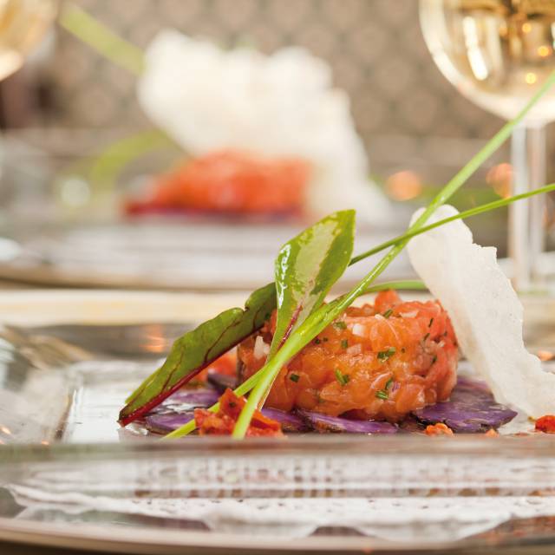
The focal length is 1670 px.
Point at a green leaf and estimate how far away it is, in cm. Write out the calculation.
Position in the image: (200, 351)
Opposite edges: (119, 419), (275, 289)
Size in the image = sqrt((275 - 119)^2 + (419 - 289)^2) = 203 px
Physical size ≈ 6.6 cm
Depth = focal length * physical size / size in the image = 1670 * 6.6 / 203 = 54.3 cm
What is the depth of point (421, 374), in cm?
54.1
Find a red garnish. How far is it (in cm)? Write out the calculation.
Position in the image: (231, 417)
Opposite edges: (194, 414), (280, 425)
Size in the image = sqrt((280 - 194)^2 + (425 - 414)^2) = 87 px
Physical size ≈ 2.6 cm
Depth = focal length * physical size / size in the image = 1670 * 2.6 / 87 = 49.9 cm
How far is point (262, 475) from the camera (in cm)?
44.5
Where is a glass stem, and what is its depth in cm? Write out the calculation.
Position in the image: (527, 209)
Opposite edges: (525, 289), (529, 126)
Size in the image = sqrt((529 - 525)^2 + (289 - 126)^2) = 163 px
Physical size ≈ 7.6 cm
Depth = focal length * physical size / size in the image = 1670 * 7.6 / 163 = 77.9 cm
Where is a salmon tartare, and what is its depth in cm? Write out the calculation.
Position in the image: (364, 362)
Opposite edges: (239, 377), (456, 349)
Size in the image = sqrt((456 - 239)^2 + (377 - 349)^2) = 219 px
Physical size ≈ 7.0 cm
Depth = focal length * physical size / size in the image = 1670 * 7.0 / 219 = 53.4 cm
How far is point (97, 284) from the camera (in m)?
0.785
